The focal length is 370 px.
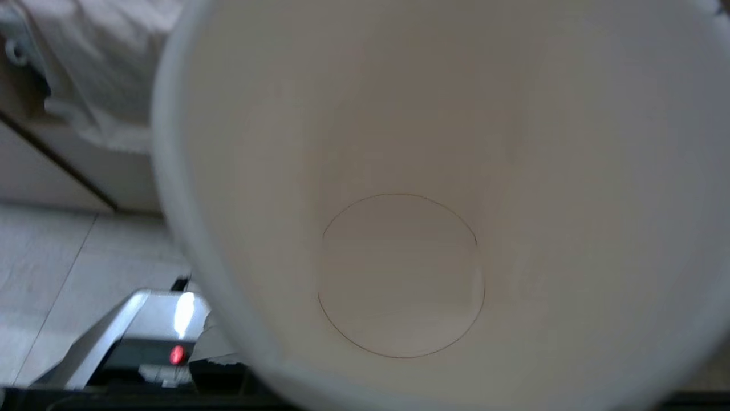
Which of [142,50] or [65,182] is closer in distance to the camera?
[142,50]

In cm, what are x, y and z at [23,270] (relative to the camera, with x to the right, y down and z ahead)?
(-95.5, 18.3, 101.6)

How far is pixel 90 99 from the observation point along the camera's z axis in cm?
71.6

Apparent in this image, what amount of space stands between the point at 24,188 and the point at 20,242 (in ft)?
0.61

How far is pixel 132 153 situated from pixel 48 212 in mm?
556

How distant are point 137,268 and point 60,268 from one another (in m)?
0.21

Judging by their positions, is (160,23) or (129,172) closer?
(160,23)

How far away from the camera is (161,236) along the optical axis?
1.07 m

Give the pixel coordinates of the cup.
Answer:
(399, 229)

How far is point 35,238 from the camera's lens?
1.05m

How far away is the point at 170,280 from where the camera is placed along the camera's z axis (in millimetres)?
1021

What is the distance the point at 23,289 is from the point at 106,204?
31.9cm

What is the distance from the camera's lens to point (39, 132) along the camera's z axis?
2.464ft

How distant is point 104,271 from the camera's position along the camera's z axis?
102.6 centimetres

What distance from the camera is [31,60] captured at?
0.67m

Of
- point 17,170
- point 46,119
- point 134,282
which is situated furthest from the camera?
point 134,282

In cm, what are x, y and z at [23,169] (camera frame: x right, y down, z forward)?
(-81.4, -8.4, 86.8)

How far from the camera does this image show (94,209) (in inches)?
41.00
